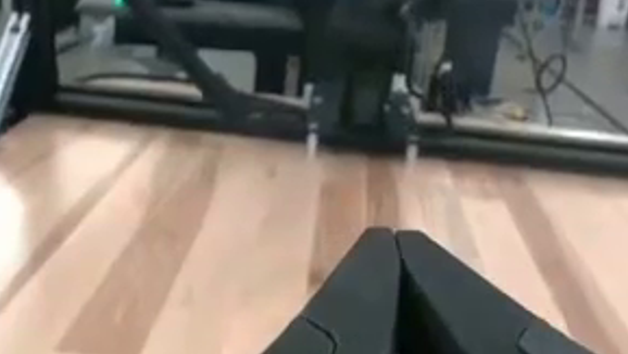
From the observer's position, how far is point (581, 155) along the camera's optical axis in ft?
2.536

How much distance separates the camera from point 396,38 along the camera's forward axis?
2.351ft

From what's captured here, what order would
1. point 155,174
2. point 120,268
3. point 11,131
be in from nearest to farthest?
point 120,268 < point 155,174 < point 11,131

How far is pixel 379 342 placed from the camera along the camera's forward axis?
0.069 meters

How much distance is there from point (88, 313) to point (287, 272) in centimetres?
13.7

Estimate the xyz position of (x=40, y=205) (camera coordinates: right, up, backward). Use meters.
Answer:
(-0.215, -0.022, -0.557)

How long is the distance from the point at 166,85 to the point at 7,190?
316 millimetres

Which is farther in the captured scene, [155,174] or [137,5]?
[137,5]

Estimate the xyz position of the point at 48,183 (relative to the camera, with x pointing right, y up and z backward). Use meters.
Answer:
(-0.224, -0.005, -0.598)

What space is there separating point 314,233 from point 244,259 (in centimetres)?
7.2

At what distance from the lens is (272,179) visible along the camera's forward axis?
660 mm

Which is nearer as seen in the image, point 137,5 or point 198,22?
point 137,5

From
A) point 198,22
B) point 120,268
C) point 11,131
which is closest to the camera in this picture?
point 120,268

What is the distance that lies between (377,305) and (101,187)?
554 mm

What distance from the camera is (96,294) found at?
1.473ft

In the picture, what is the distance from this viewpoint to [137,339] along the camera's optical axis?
0.411m

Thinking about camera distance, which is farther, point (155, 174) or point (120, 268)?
point (155, 174)

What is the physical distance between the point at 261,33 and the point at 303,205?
570 millimetres

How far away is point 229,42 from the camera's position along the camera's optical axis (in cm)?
110.9

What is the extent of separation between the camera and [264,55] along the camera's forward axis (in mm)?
1139

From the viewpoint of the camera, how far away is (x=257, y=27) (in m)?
1.110

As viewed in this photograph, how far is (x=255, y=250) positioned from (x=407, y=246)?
43.3 cm

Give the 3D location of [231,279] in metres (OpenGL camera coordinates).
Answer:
(-0.056, -0.069, -0.486)
